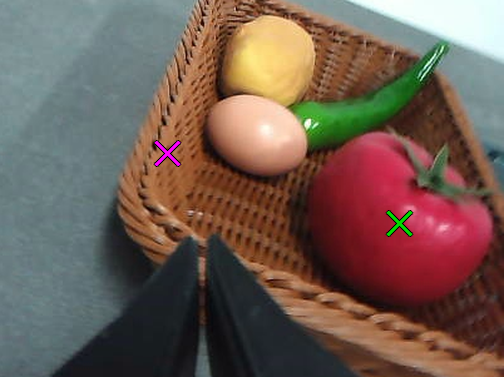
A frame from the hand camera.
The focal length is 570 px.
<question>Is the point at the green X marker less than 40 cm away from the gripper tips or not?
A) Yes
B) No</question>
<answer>A</answer>
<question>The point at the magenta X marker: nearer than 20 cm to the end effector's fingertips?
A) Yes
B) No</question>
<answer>A</answer>
